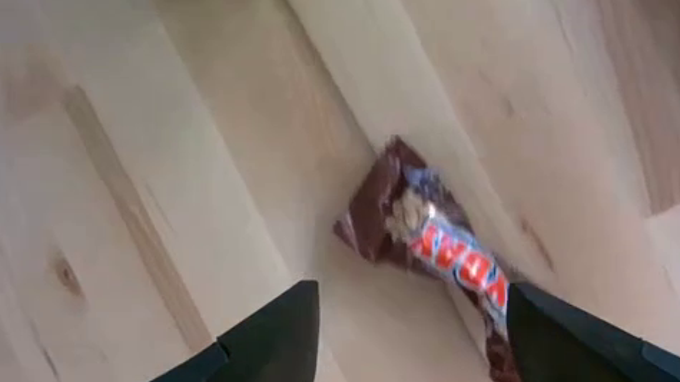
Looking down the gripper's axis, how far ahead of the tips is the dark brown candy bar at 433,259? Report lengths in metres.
around 0.050m
